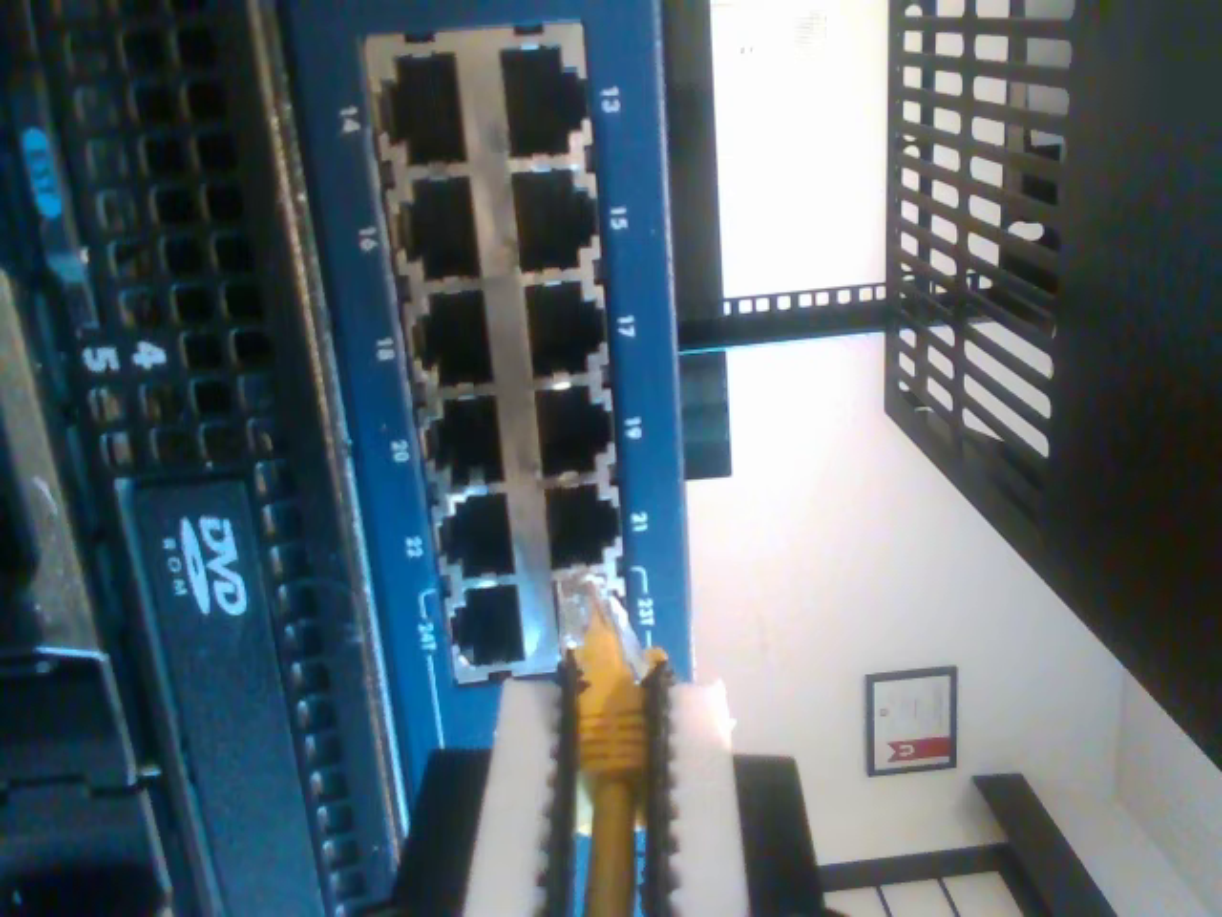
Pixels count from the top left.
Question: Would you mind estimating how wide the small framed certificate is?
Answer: ~0.29 m

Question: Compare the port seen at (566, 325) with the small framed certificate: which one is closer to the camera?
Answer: the port

